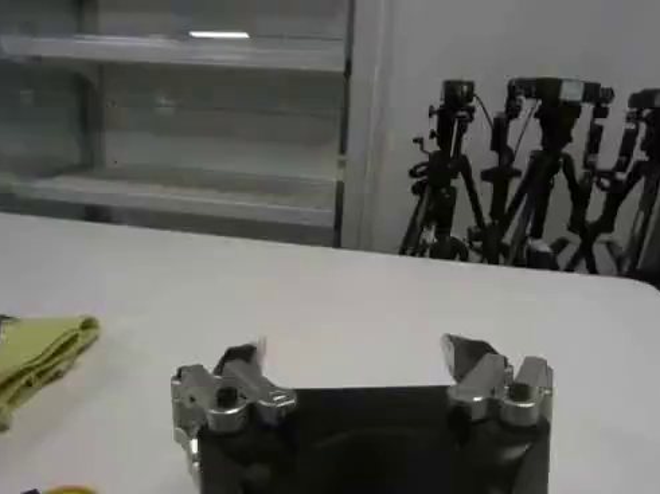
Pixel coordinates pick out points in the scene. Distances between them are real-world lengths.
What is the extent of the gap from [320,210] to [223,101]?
598 mm

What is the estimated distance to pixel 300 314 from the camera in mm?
447

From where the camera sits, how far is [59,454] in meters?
0.26

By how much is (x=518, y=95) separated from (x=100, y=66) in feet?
4.25

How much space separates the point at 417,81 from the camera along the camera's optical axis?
4.859ft

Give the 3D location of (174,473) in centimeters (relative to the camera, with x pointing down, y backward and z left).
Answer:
(12.8, -25.1, 8.8)

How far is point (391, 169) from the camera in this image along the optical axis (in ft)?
5.01

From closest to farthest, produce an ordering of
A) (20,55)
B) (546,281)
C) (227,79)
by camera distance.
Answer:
1. (546,281)
2. (20,55)
3. (227,79)

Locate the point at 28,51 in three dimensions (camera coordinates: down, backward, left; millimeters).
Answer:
(-490, -1147, 756)

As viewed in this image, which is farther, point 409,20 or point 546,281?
point 409,20

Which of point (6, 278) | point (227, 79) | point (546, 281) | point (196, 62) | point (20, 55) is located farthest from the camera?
point (227, 79)

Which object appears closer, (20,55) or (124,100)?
(20,55)

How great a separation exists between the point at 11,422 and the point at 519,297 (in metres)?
0.48

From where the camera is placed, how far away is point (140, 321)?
419 millimetres

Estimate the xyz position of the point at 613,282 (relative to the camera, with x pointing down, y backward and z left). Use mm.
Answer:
(47, -571, -376)

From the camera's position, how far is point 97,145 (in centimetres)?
154.7

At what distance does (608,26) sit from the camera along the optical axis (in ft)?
4.48

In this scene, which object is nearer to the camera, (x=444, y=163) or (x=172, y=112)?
(x=444, y=163)

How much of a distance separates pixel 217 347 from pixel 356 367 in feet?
0.40

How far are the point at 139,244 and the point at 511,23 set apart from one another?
53.39 inches

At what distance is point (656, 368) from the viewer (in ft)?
1.23

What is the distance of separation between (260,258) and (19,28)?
1.15m

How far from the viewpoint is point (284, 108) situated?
4.601ft
